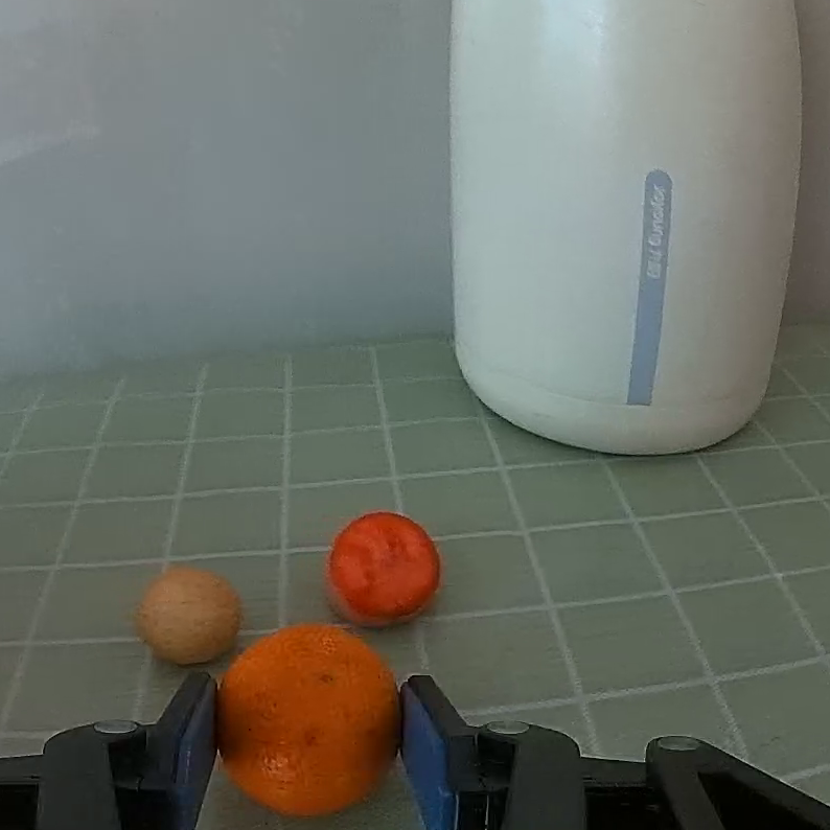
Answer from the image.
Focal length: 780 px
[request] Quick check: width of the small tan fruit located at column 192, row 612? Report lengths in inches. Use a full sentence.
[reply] Width-wise, the small tan fruit located at column 192, row 612 comes in at 1.0 in.
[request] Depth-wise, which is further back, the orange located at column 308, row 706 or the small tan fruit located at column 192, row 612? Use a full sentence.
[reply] Measured from the camera, the farther of the orange located at column 308, row 706 and the small tan fruit located at column 192, row 612 is the small tan fruit.
